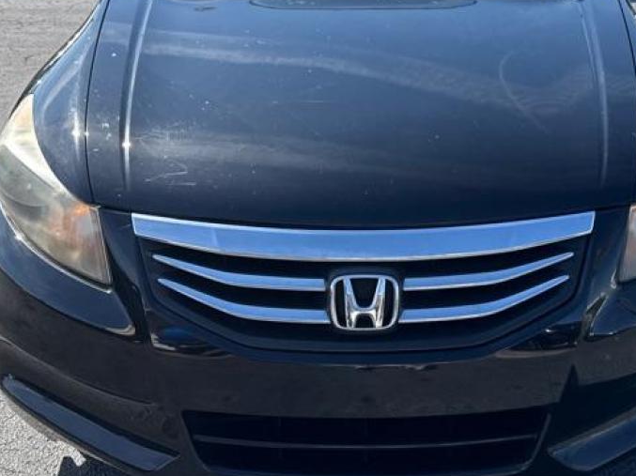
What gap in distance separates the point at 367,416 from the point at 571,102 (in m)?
0.94

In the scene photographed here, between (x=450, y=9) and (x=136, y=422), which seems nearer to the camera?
(x=136, y=422)

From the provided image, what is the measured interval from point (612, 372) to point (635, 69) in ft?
2.96

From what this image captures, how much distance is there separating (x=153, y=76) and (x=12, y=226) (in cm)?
52

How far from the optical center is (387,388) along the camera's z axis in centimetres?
201

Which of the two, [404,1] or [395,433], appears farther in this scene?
[404,1]

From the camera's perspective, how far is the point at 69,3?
355 inches

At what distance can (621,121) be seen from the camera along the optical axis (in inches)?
90.2

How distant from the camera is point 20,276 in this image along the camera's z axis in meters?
2.25

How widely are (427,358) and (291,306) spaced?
304 mm

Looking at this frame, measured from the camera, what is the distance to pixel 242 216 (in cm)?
205

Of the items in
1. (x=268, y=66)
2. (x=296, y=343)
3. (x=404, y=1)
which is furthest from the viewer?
(x=404, y=1)

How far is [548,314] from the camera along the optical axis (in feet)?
6.67

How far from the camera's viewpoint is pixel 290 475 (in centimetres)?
214

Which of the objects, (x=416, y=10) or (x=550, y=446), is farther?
(x=416, y=10)

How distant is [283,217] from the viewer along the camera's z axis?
2.04 meters

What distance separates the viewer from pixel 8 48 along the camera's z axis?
7230 mm

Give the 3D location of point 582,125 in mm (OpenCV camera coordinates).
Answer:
(640, -271, 2257)

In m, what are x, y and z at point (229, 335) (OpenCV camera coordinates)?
(-0.18, 0.20, 2.05)

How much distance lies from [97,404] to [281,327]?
18.7 inches

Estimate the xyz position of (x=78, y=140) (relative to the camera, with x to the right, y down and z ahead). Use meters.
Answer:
(-0.57, -0.24, 2.30)

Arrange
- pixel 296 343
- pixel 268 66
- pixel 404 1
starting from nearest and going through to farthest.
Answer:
pixel 296 343, pixel 268 66, pixel 404 1

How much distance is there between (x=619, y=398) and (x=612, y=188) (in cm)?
47
